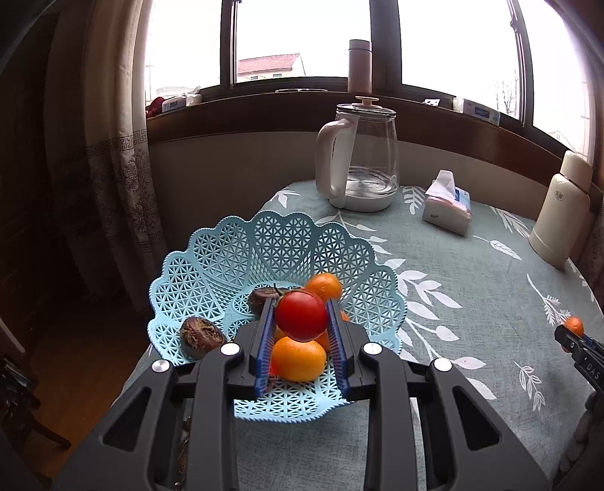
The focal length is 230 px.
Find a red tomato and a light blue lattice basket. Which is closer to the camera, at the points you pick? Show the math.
Red tomato: pixel (301, 316), depth: about 10.6 cm
Light blue lattice basket: pixel (265, 242), depth: about 26.7 cm
Comparison: 10.6 < 26.7
Answer: red tomato
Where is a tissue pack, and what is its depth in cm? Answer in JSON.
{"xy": [448, 208], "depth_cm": 34.9}
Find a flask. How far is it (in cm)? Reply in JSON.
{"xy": [359, 67], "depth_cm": 45.2}
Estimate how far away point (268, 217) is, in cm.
26.5
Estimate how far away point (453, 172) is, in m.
0.52
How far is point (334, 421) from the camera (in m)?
0.14
